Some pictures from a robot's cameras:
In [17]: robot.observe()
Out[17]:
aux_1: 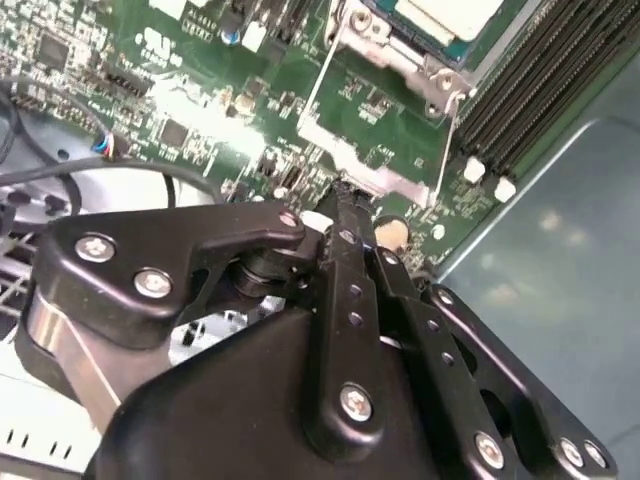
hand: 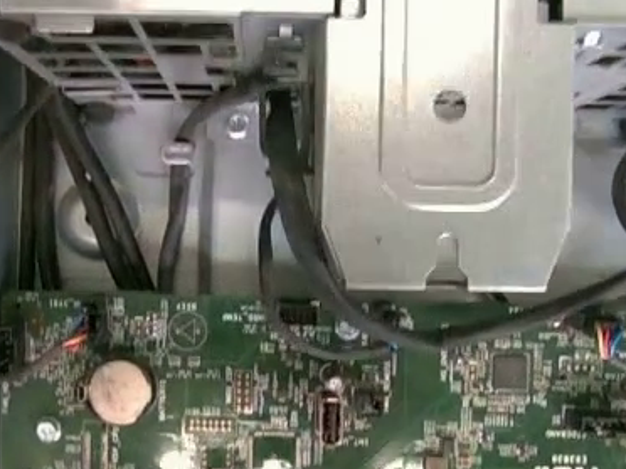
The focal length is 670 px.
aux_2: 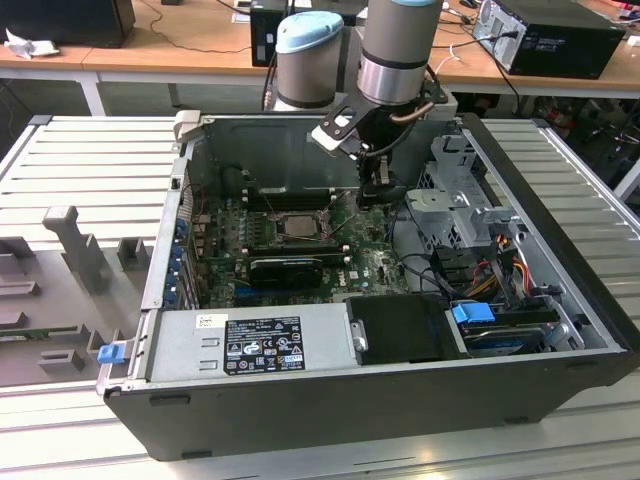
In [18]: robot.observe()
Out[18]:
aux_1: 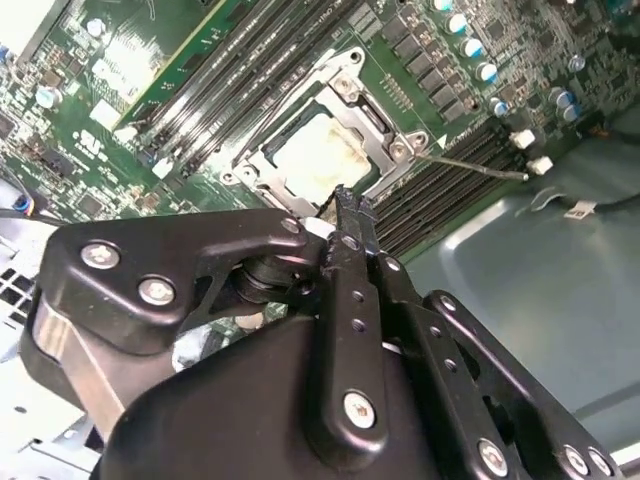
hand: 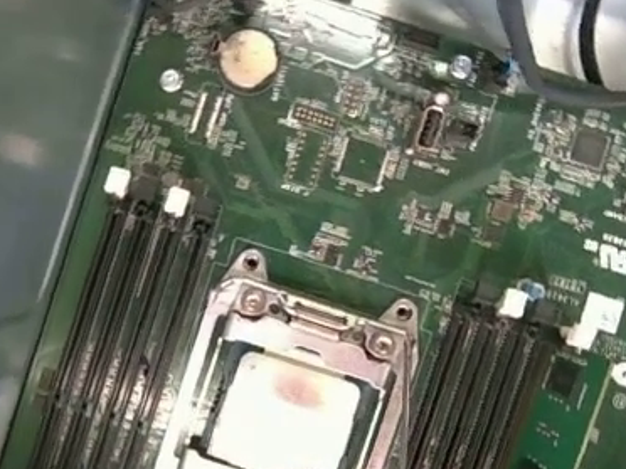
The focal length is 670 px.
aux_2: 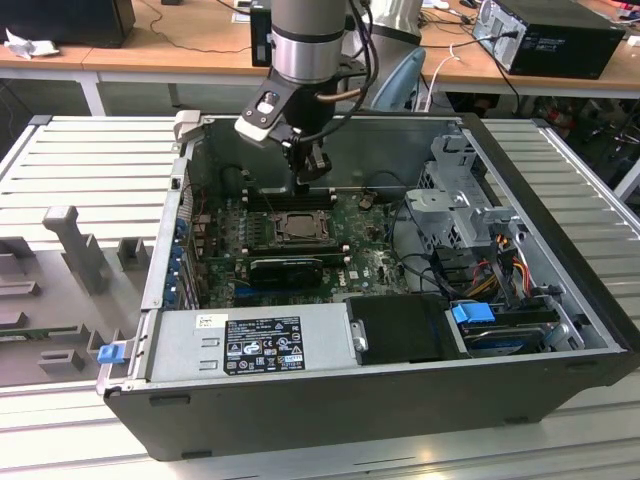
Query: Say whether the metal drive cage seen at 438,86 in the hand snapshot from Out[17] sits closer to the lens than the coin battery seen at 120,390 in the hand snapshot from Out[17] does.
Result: yes
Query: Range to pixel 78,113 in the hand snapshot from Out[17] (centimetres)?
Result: 21.7 cm
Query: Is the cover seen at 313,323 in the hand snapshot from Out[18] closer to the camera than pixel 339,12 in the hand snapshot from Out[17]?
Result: no
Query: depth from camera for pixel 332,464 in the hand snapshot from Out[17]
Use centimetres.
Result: 21.2 cm
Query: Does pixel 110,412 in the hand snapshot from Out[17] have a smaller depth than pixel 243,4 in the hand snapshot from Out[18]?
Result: yes
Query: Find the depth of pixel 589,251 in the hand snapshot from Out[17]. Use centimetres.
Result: 23.2 cm
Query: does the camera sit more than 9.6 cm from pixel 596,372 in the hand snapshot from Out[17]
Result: yes
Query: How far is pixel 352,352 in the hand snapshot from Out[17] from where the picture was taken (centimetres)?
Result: 21.1 cm
